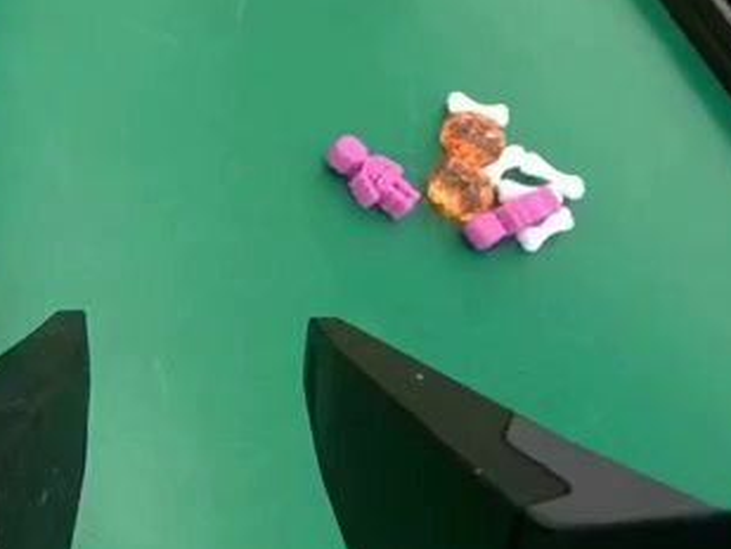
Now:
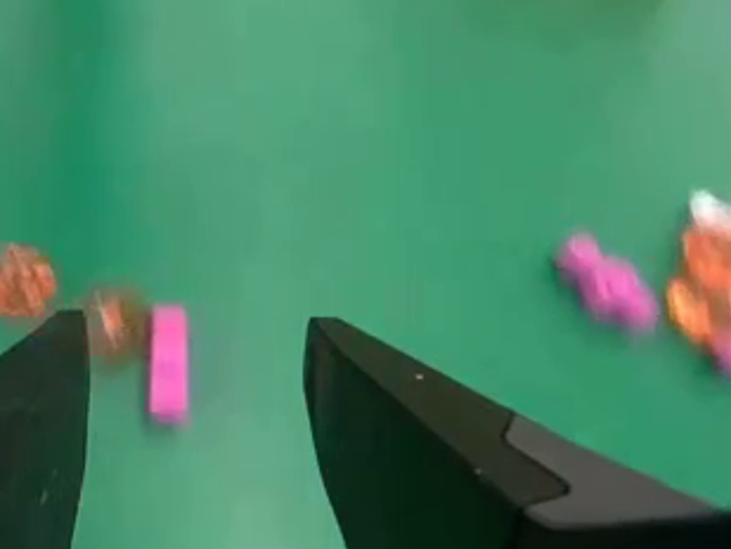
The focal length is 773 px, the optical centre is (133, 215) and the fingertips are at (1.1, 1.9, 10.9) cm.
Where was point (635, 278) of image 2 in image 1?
[398, 172]
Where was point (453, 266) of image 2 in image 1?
[227, 172]
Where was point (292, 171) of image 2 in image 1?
[62, 90]
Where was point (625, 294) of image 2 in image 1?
[390, 188]
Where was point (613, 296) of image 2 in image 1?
[379, 191]
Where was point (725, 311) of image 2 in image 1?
[475, 197]
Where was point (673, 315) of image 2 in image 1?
[432, 204]
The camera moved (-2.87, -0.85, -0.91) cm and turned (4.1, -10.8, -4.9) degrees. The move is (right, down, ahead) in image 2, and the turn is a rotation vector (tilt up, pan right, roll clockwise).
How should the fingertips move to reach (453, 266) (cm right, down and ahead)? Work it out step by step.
In image 1: (227, 172)
Lens distortion: small
With the camera's turn undone = (227, 172) rotated by (-4.1, 10.8, 4.9) degrees = (381, 242)
Parallax in x = 381 - 453 = -72 px
Pixels from centre = 381 - 133 = 248 px
Depth = (focal length * move right - pixels from centre * move ahead) / parallax = (773 * (-2.87) - 248 * (-0.91)) / (-72) = (-2218.51 - (-225.68)) / (-72) = -1992.83 / (-72) = 27.7 cm
Right of the camera = (x - centre x) * depth / focal length = (453 - 133) * 27.7 / 773 = 11.5 cm
Down from the camera = (y - centre y) * depth / focal length = (266 - 215) * 27.7 / 773 = 1.8 cm
From the fingertips = (right, down, depth) - fingertips = (11.5, 1.8, 27.7) - (1.1, 1.9, 10.9) = (10.4, -0.1, 16.8) cm
Would the fingertips close on that exact spot? no
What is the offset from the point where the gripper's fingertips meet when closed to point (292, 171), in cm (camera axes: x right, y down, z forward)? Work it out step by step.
In image 1: (62, 90)
Lens distortion: small
With the camera's turn undone = (62, 90) rotated by (-4.1, 10.8, 4.9) degrees = (217, 147)
Parallax in x = 217 - 292 = -75 px
Pixels from centre = 217 - 133 = 84 px
Depth = (focal length * move right - pixels from centre * move ahead) / parallax = (773 * (-2.87) - 84 * (-0.91)) / (-75) = (-2218.51 - (-76.44)) / (-75) = -2142.07 / (-75) = 28.6 cm
Right of the camera = (x - centre x) * depth / focal length = (292 - 133) * 28.6 / 773 = 5.9 cm
Down from the camera = (y - centre y) * depth / focal length = (171 - 215) * 28.6 / 773 = -1.6 cm
From the fingertips = (right, down, depth) - fingertips = (5.9, -1.6, 28.6) - (1.1, 1.9, 10.9) = (4.8, -3.5, 17.7) cm
Would the fingertips close on that exact spot? no
